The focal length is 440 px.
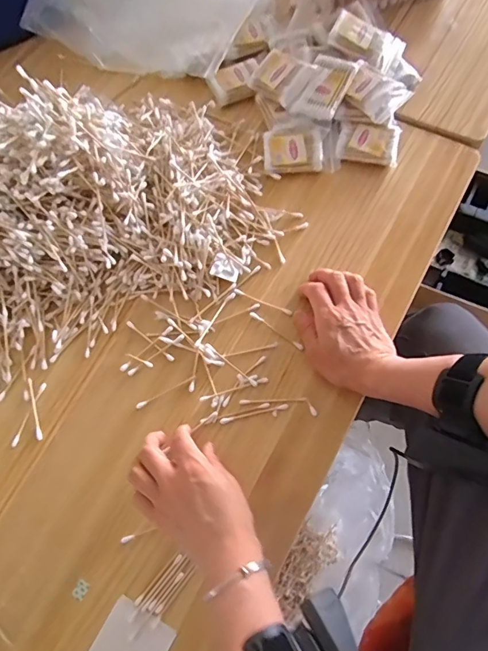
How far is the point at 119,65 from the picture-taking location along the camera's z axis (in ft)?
2.187

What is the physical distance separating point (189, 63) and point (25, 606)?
26.21 inches

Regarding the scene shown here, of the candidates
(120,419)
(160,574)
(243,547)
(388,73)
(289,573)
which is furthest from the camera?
(289,573)

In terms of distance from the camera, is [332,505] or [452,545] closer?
[452,545]

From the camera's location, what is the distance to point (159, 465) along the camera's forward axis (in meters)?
0.382

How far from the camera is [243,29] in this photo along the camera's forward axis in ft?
2.178

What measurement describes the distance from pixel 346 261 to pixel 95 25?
0.492 meters

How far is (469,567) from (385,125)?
1.705 ft

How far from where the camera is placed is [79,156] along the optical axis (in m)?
0.499

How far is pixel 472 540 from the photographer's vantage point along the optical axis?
0.401 metres

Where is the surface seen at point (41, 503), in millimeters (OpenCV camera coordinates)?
(-204, 183, 432)

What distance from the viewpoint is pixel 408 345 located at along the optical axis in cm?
52.9

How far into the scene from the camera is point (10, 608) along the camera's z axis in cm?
39.8

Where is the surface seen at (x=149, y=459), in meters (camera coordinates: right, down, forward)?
(-0.085, 0.123, 0.386)

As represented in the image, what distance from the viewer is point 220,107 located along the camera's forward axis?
631 millimetres

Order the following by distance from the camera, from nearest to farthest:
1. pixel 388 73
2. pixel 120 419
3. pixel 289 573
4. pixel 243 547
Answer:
pixel 243 547, pixel 120 419, pixel 388 73, pixel 289 573

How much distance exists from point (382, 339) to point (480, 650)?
302 mm

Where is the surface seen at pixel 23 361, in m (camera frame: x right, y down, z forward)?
(-0.243, 0.044, 0.491)

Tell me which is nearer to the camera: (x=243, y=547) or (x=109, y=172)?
(x=243, y=547)

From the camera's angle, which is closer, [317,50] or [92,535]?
[92,535]

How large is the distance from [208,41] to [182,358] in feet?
1.460

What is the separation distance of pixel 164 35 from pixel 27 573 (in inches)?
27.95

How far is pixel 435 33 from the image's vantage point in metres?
0.658
